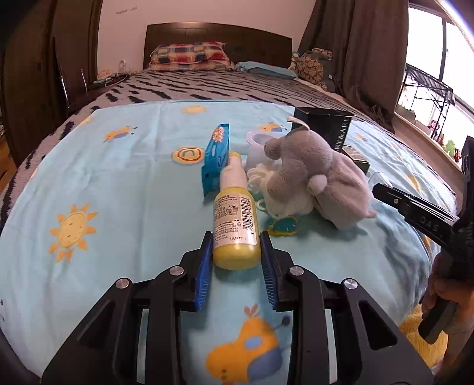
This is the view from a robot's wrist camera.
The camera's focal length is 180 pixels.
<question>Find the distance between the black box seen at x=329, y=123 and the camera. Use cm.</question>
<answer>16.4 cm</answer>
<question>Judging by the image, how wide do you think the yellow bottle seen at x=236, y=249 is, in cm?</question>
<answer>2.9 cm</answer>
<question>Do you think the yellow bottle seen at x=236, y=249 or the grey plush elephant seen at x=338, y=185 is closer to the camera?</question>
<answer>the yellow bottle</answer>
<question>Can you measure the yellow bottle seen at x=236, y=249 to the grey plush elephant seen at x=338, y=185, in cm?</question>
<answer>9.1 cm</answer>
